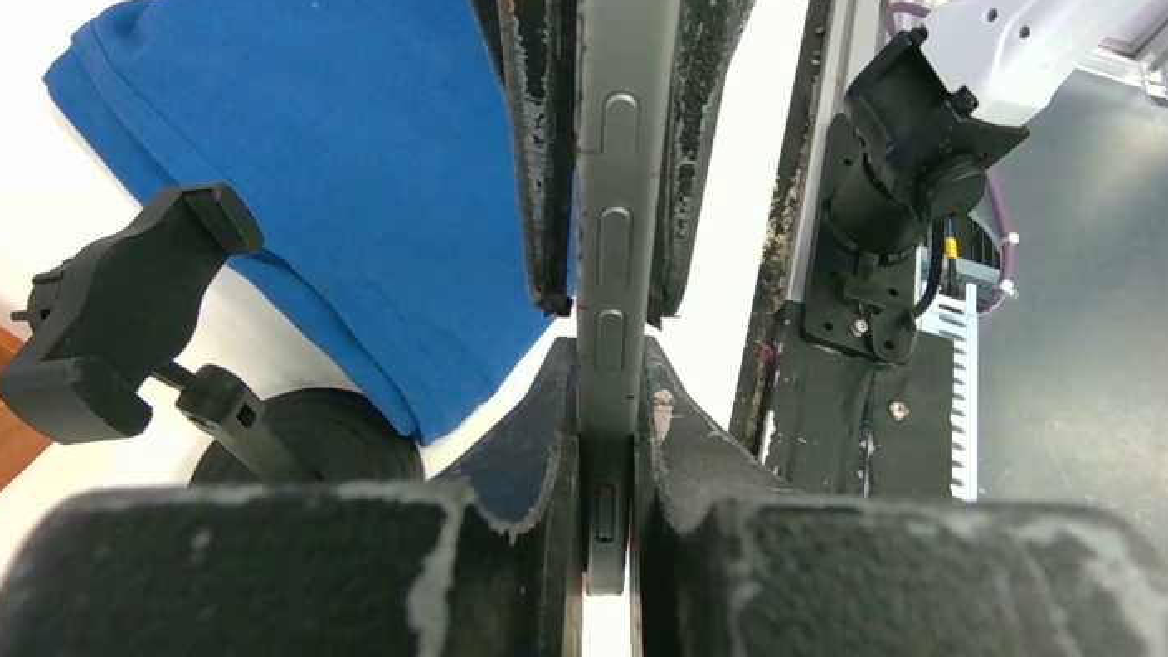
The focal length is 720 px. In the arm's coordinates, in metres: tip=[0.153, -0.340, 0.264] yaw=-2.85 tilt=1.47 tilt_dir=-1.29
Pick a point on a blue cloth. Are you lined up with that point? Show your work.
Blue cloth: at (287, 80)
Spot straight below the gripper: (609, 350)
Gap right in the image ≈ -0.182 m
Gap up in the image ≈ 0.280 m
Image right, in the arm's axes = (cos(yaw), sin(yaw)) = (cos(-2.85), sin(-2.85)) = (-0.958, -0.287)
Image up, in the arm's axes = (-sin(yaw), cos(yaw)) = (0.287, -0.958)
Move = gap right × image right + gap up × image up = -0.182 × (-0.958, -0.287) + 0.280 × (0.287, -0.958) = (0.255, -0.216) m
Target = tip + move = (0.153, -0.340) + (0.255, -0.216) = (0.408, -0.556) m
Length of the move = √(0.255² + (-0.216)²) = 0.334 m
Lined up (within 0.02 m)? 0.334 ≥ 0.02, so no
